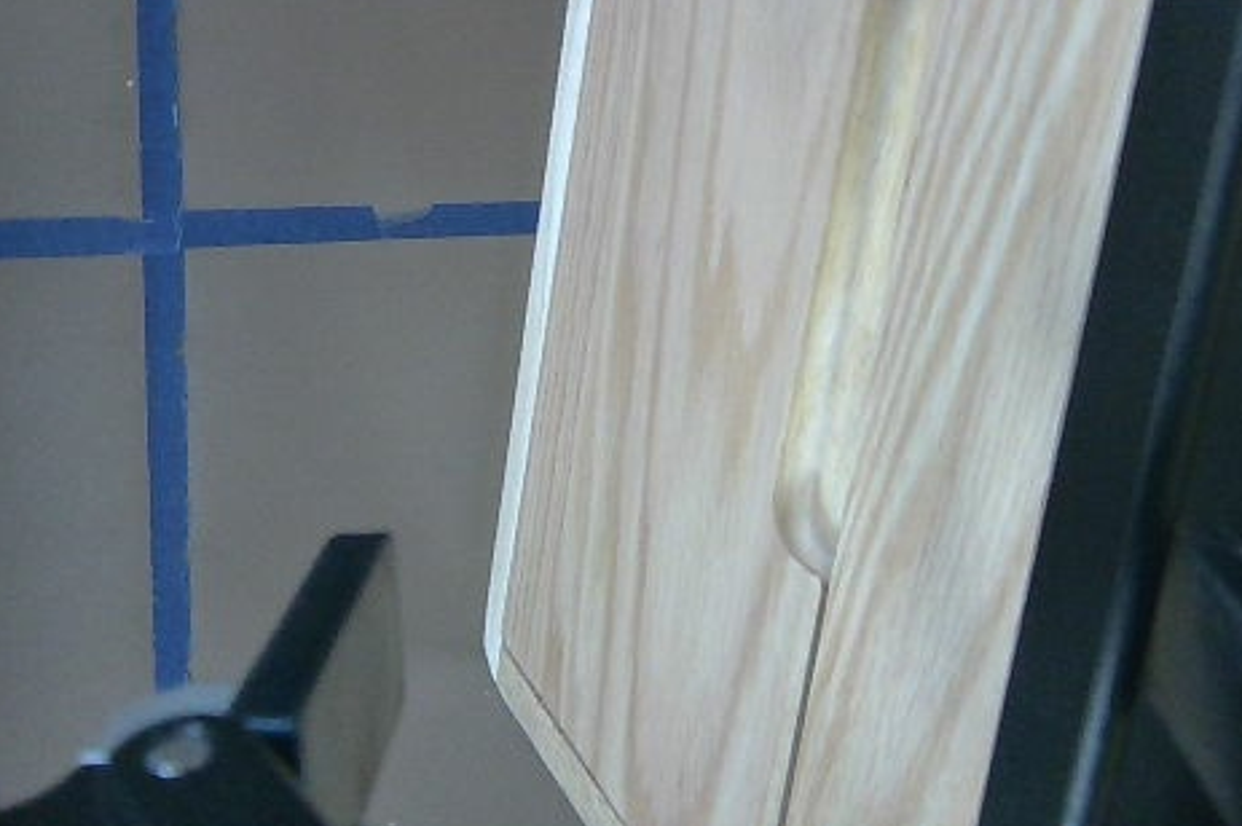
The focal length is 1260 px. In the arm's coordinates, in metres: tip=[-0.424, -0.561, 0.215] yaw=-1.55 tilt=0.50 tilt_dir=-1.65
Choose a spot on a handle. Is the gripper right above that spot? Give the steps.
Handle: at (1127, 323)
Spot straight below the gripper: (368, 236)
Offset right in the picture ≈ 0.025 m
Offset up in the picture ≈ 0.036 m (measured in the arm's xy plane; from this camera angle, the point appears below the landing spot)
Picture right, in the arm's axes = (cos(yaw), sin(yaw)) = (cos(-1.55), sin(-1.55)) = (0.021, -1.000)
Picture up, in the arm's axes = (-sin(yaw), cos(yaw)) = (1.000, 0.021)
Move = offset right × picture right + offset up × picture up = 0.025 × (0.021, -1.000) + 0.036 × (1.000, 0.021) = (0.037, -0.024) m
Goal = tip + move = (-0.424, -0.561) + (0.037, -0.024) = (-0.387, -0.585) m
Distance to move = √(0.037² + (-0.024)²) = 0.044 m
Lined up (within 0.02 m)? 0.044 ≥ 0.02, so no
